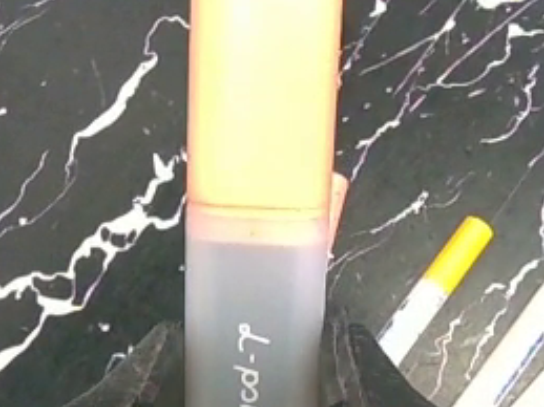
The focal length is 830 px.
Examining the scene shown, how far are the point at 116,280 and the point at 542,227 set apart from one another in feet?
0.563

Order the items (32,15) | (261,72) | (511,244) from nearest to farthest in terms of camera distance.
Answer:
(261,72), (511,244), (32,15)

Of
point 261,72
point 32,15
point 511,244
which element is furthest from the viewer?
point 32,15

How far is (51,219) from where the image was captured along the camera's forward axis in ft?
1.161

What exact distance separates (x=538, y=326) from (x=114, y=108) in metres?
0.198

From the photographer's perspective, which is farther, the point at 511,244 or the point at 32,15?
the point at 32,15

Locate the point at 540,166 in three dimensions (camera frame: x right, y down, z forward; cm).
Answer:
(10.6, -1.4, 32.2)

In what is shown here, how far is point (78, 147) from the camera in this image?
1.185 ft

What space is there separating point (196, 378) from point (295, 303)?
0.021 m

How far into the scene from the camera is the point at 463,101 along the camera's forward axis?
336mm

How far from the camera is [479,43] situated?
34.2 centimetres

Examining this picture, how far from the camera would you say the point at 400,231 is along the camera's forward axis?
1.066ft

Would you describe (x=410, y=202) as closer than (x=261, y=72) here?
No

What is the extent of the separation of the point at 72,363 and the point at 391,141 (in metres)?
0.157

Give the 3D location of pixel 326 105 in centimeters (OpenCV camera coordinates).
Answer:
(0.9, -1.5, 13.0)

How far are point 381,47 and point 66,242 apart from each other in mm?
155

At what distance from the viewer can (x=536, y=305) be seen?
300mm

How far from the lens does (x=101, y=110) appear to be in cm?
36.5

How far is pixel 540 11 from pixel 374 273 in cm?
13.0

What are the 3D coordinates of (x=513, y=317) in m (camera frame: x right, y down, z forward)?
(0.091, 0.043, 0.307)

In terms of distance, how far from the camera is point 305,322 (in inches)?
5.28

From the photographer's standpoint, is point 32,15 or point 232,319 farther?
point 32,15

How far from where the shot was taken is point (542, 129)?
327 millimetres
